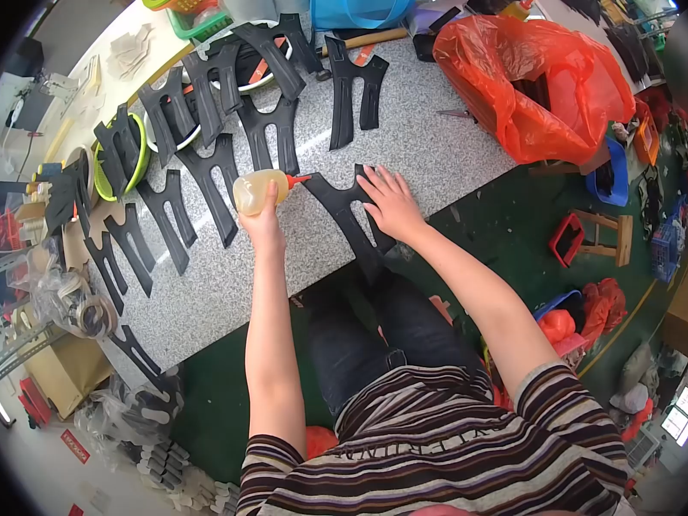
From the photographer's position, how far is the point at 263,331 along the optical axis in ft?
1.254

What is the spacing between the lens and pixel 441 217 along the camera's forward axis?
4.259 feet

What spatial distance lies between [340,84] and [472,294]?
1.585ft

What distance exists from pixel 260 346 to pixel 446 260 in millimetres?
326

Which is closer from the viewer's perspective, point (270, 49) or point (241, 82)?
point (270, 49)

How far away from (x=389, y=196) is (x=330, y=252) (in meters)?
0.170

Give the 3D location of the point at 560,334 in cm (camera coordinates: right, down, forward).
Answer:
(130.7, 46.4, 114.4)

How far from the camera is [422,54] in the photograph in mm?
450

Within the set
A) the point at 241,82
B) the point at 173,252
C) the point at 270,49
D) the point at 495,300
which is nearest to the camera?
the point at 495,300

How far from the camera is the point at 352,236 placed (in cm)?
55.1

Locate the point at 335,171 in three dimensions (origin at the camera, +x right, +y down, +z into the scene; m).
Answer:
(-0.019, -0.179, 0.525)

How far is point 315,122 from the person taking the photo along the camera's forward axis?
0.502 m

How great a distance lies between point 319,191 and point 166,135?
14.80 inches

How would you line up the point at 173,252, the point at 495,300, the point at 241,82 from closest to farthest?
the point at 495,300, the point at 241,82, the point at 173,252

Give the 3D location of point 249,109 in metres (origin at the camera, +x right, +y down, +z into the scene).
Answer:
(-0.214, -0.327, 0.489)

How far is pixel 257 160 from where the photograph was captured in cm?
51.1

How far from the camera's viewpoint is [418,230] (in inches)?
18.22

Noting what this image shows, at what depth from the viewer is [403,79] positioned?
48.2cm

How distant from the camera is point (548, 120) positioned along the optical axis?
325 mm

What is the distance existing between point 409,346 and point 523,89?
26.48 inches

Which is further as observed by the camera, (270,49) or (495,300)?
(270,49)

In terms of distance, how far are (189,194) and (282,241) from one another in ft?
0.939
